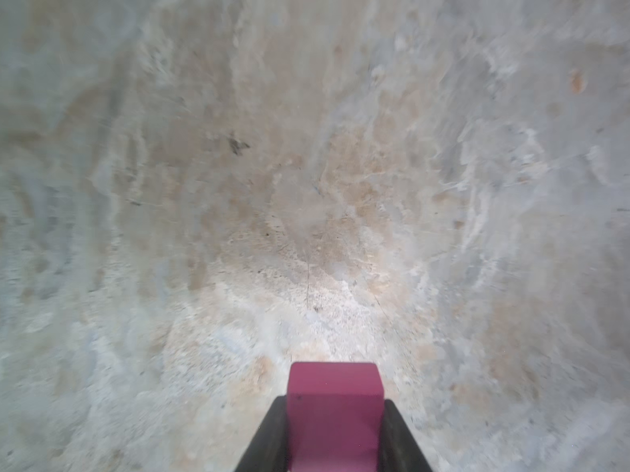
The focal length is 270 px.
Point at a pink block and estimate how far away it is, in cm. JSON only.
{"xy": [335, 402], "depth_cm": 7.6}
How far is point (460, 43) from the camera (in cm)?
12.7
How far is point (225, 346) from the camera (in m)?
0.15
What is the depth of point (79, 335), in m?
0.15
